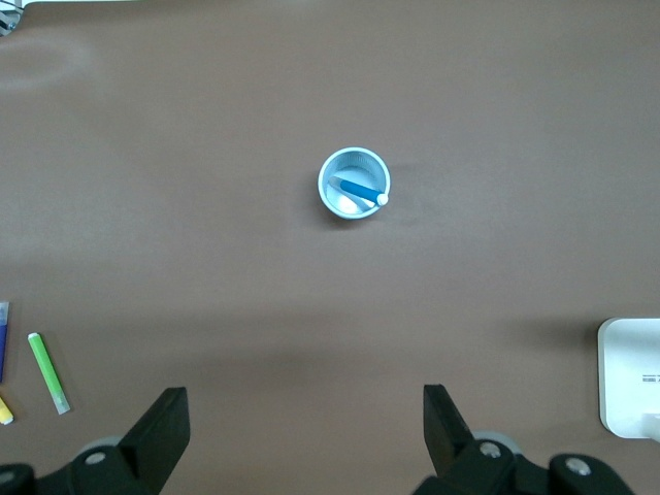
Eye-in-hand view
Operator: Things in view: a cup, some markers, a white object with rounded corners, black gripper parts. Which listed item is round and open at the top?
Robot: Cup
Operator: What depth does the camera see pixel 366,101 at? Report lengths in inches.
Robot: 23.4
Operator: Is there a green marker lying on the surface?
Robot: Yes, a green marker is lying on the left side of the surface.
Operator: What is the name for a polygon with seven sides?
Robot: A heptagon
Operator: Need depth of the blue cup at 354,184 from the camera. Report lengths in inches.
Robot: 21.2
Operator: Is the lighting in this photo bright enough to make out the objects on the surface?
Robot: Yes, the scene is lit well enough to see the objects clearly.
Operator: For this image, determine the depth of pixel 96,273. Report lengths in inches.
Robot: 24.2
